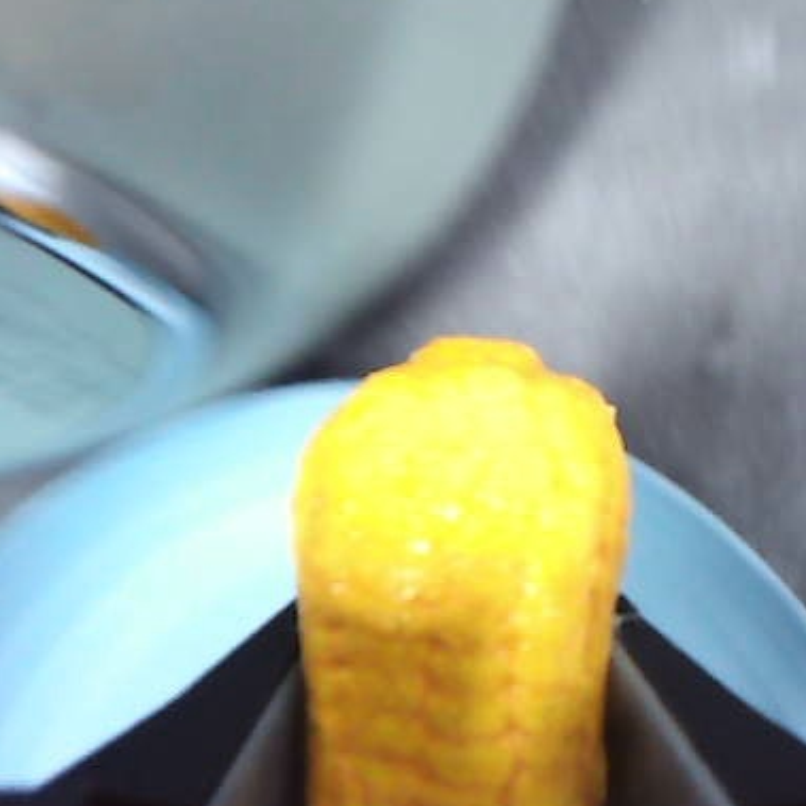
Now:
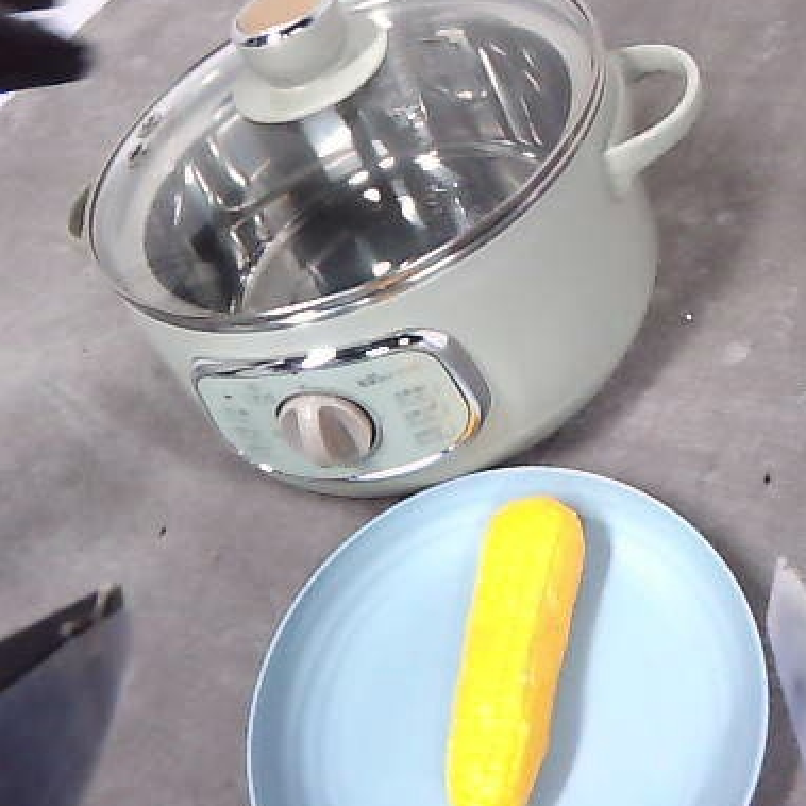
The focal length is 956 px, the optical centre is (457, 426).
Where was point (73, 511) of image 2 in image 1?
out of view
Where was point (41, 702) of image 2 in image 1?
on the gripper
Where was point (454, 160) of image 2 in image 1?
out of view
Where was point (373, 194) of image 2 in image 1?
out of view
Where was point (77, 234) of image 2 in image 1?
out of view
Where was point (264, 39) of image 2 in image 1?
out of view
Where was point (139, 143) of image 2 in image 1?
out of view
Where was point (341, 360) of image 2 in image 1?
out of view
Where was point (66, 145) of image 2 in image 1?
out of view
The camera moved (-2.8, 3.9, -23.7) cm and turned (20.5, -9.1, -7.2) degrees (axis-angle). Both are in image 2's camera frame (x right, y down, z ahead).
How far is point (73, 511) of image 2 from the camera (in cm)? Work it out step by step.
Match in image 1: out of view, so can't triangulate
Depth by eye ≈ 52.8 cm
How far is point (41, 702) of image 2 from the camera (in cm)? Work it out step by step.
Match in image 1: it moves with the camera, so can't triangulate
Depth by eye ≈ 10.5 cm
